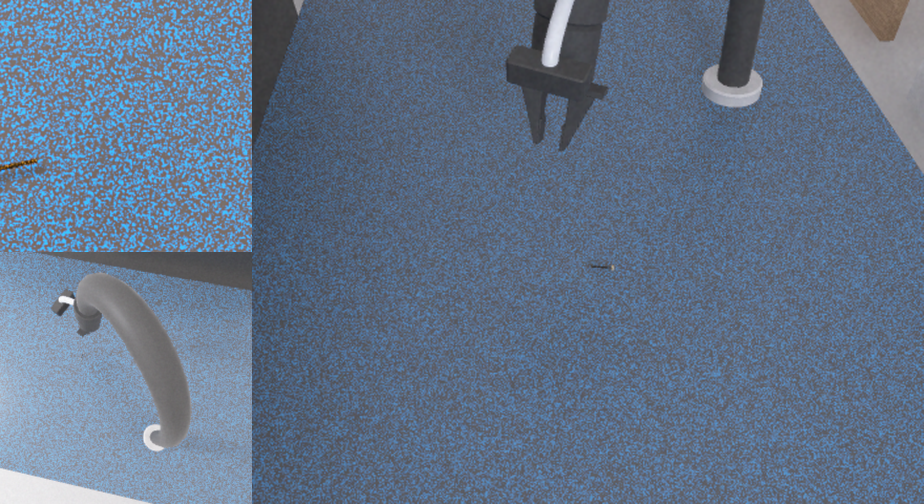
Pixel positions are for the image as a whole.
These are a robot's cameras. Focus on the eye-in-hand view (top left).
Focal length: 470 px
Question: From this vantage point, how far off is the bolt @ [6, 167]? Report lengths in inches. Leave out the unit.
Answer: 9.8

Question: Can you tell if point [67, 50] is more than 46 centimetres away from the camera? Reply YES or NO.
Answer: NO

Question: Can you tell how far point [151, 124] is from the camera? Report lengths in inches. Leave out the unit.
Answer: 10.1

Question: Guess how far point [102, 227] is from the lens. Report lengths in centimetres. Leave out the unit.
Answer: 25.7

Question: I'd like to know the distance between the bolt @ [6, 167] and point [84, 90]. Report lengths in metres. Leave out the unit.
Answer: 0.059

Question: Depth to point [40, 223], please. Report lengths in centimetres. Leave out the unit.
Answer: 25.6

